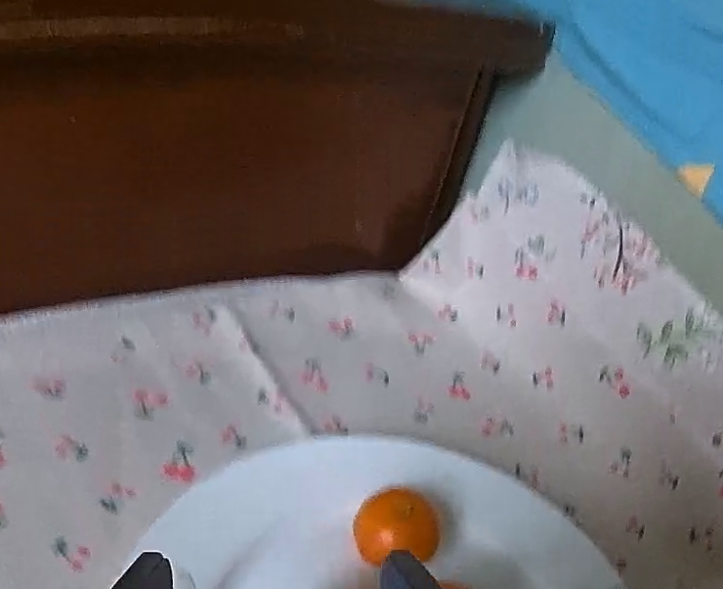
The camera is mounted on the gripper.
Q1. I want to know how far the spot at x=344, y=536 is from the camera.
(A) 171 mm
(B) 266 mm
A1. B

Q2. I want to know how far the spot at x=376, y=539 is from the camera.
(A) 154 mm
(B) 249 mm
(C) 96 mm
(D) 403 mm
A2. B

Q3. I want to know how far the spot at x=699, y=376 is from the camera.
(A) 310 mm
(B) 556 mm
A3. A

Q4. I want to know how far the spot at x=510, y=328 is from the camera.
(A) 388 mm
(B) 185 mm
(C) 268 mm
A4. A

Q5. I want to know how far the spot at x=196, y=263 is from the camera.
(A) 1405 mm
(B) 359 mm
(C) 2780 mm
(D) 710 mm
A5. B

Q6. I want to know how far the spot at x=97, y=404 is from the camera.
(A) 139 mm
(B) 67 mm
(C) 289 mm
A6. C

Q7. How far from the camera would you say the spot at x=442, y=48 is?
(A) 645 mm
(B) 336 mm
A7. B

